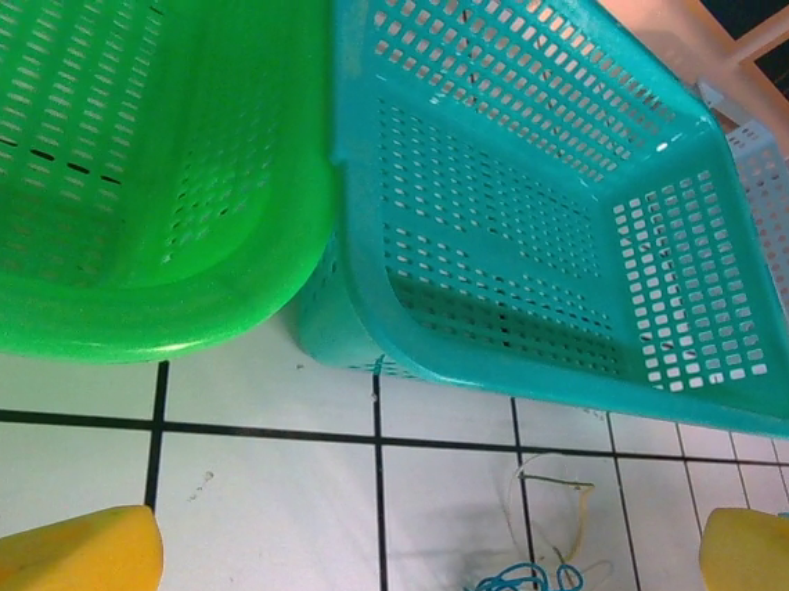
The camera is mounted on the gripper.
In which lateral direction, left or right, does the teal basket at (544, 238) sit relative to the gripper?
right
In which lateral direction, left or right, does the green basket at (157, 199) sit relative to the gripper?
left
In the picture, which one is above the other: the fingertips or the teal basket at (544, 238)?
the teal basket at (544, 238)
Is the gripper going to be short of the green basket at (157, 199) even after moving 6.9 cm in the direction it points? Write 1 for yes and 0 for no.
1
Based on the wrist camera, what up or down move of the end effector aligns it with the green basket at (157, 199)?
up 2.3 cm
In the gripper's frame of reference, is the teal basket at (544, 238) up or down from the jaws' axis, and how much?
down 4.5 cm
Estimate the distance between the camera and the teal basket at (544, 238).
40.8 cm
